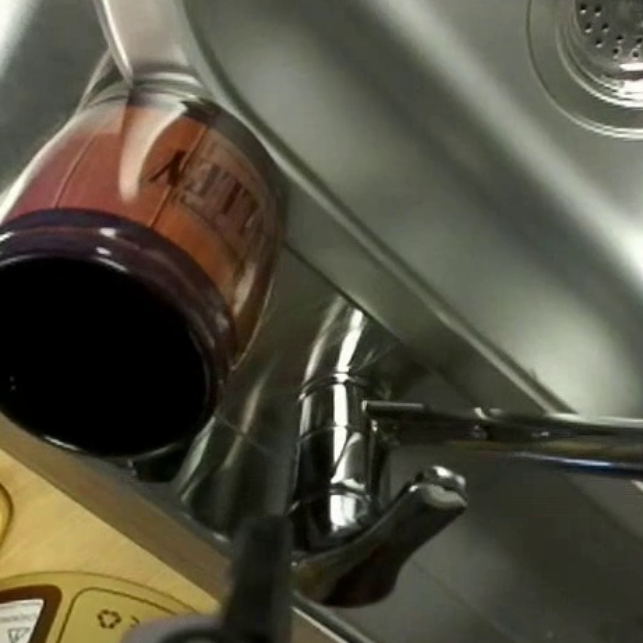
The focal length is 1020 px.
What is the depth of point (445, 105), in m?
0.50
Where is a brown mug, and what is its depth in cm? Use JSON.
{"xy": [117, 282], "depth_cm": 30.9}
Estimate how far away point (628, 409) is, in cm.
55.5
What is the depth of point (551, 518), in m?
0.53
